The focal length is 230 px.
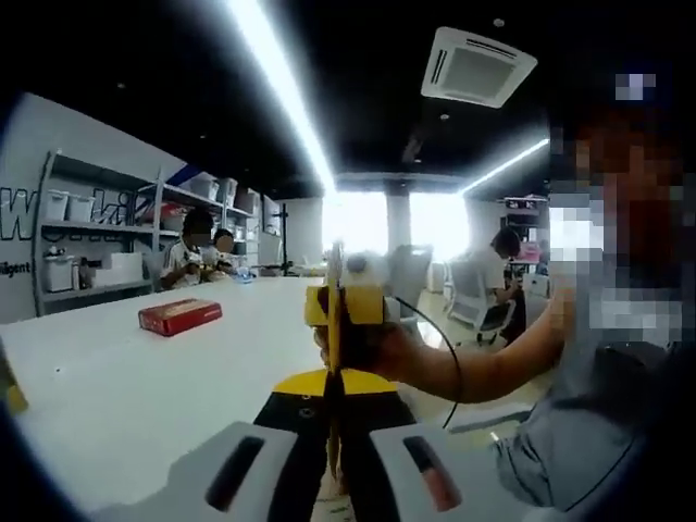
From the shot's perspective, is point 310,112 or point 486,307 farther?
point 310,112

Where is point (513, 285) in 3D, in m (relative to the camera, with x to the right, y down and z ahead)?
(1.445, 0.184, 1.547)

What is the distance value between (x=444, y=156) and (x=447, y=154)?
0.239 feet

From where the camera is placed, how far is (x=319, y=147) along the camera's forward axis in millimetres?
3409

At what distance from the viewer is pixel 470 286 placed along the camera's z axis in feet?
5.649

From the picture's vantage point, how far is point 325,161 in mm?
4038

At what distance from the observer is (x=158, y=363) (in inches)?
11.90

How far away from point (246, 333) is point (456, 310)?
1892 millimetres

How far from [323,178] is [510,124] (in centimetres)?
383.1

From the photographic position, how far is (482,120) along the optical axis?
2.297m

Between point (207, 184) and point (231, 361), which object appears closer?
point (231, 361)

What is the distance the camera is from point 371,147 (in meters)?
3.656

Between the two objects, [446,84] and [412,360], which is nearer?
[412,360]

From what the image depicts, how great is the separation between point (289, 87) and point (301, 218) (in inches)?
140.51

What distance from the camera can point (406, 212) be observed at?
513.6 cm

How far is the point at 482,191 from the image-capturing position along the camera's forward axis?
15.650 feet

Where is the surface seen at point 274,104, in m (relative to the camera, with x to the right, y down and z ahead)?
(-0.851, -1.992, 2.309)

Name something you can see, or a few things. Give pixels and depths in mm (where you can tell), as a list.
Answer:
- red box (179, 317): 494 mm
- tabletop (141, 381)
- yellow coffee pouch (334, 326)
